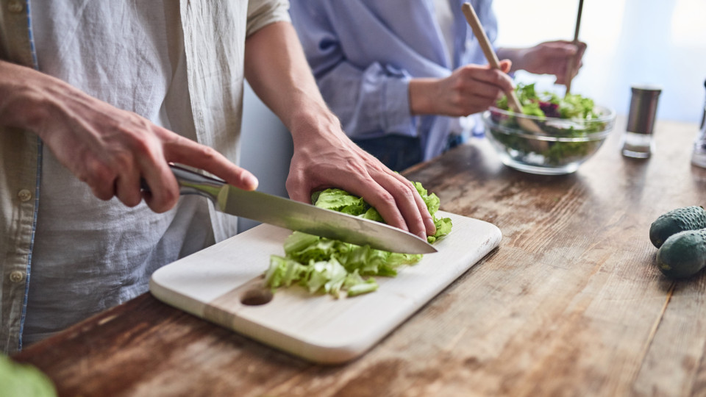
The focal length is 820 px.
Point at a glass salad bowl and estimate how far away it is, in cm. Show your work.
Position in the image: (547, 140)
Endpoints: (490, 140), (607, 135)
Size in pixels = √((607 - 490)² + (140 - 135)²) = 117 px
Real size ≈ 18.5 cm
Distance = focal length · real size / size in pixels = 820 · 18.5 / 117 = 129.7 cm
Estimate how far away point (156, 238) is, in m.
1.029
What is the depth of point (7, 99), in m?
0.817
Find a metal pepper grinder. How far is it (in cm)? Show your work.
Position in the image: (641, 122)
Endpoints: (635, 156), (647, 85)
Size in pixels = √((647 - 635)² + (156 - 85)²) = 72 px
Real size ≈ 12.7 cm
Distance = focal length · real size / size in pixels = 820 · 12.7 / 72 = 144.6 cm
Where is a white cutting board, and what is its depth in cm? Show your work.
Position in the image: (306, 311)
Endpoints: (156, 296), (497, 243)
Size in pixels = √((497 - 156)² + (296 - 243)²) = 345 px
Real size ≈ 34.7 cm
Distance = focal length · real size / size in pixels = 820 · 34.7 / 345 = 82.5 cm
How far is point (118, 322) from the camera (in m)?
0.799
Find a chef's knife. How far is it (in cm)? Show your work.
Position in the image: (298, 215)
Endpoints: (142, 181), (435, 250)
Size in pixels = √((435 - 142)² + (250 - 181)²) = 301 px
Real size ≈ 32.3 cm
Distance = focal length · real size / size in pixels = 820 · 32.3 / 301 = 88.0 cm
